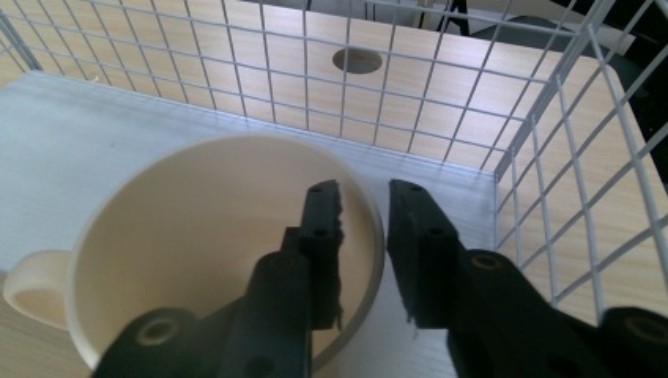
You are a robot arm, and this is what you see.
Tell me the distance from the viewpoint to the spot at pixel (621, 120). Answer in a sentence. -> The distance from the camera to the spot at pixel (621, 120) is 11.6 centimetres.
Tell me the distance from the viewpoint to the spot at pixel (52, 38). Answer in a sentence. -> The distance from the camera to the spot at pixel (52, 38) is 35.5 centimetres.
Tell me the distance from the viewpoint to the spot at pixel (259, 192). Answer in a sentence. -> The distance from the camera to the spot at pixel (259, 192) is 17.1 centimetres.
Tell me the distance from the viewpoint to the spot at pixel (152, 317). Answer in a sentence. -> The distance from the camera to the spot at pixel (152, 317) is 5.8 centimetres.
Tell me the distance from the viewpoint to the spot at pixel (612, 221). Answer in a sentence. -> The distance from the camera to the spot at pixel (612, 221) is 22.8 centimetres.
Tell me the distance from the viewpoint to the spot at pixel (424, 266). Answer in a sentence. -> The distance from the camera to the spot at pixel (424, 266) is 7.6 centimetres.
